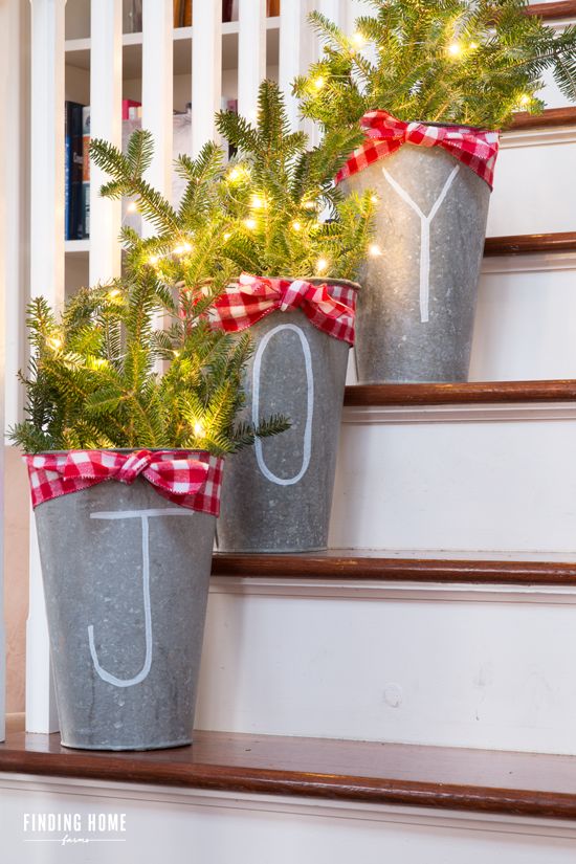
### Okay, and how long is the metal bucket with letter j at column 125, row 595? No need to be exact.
I'd guess 0.3 meters.

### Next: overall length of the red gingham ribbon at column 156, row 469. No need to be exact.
0.2 meters.

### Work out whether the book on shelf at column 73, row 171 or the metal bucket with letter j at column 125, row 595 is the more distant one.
The book on shelf sits farther back.

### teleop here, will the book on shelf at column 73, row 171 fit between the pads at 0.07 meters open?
yep

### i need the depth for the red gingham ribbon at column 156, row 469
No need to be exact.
Approximately 1.6 meters.

